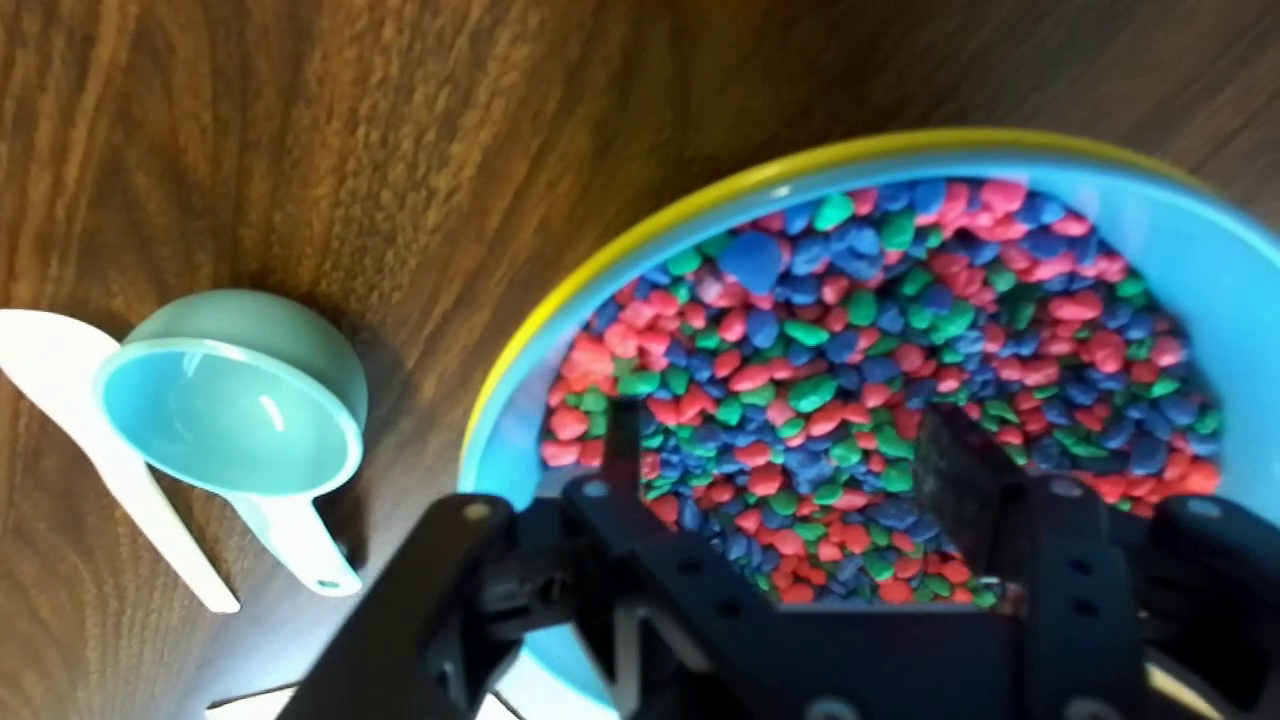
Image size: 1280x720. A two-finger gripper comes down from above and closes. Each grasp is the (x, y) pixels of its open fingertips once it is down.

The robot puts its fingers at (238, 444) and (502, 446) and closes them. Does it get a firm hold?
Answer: No

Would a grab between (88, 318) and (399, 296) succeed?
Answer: Yes

